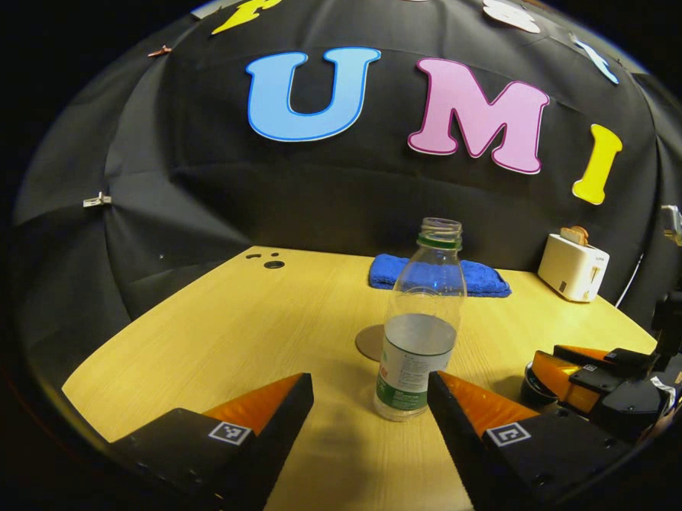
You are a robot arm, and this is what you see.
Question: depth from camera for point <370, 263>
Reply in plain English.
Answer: 62.7 centimeters from the camera.

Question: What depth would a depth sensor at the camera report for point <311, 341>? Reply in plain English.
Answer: 34.9 centimeters, roughly.

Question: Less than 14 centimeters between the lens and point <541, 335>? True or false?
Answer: False

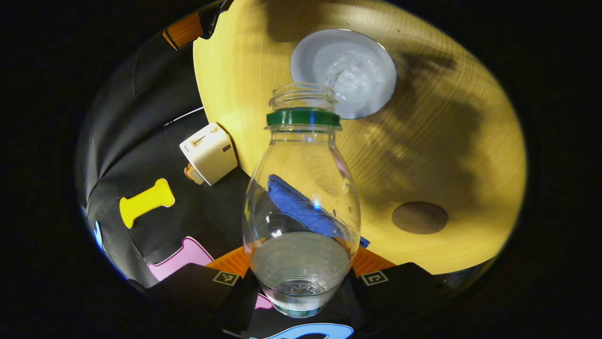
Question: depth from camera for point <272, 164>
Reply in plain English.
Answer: 7.6 centimeters from the camera.

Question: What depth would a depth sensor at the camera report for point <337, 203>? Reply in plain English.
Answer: 7.4 centimeters, roughly.

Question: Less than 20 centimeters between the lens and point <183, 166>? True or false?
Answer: False

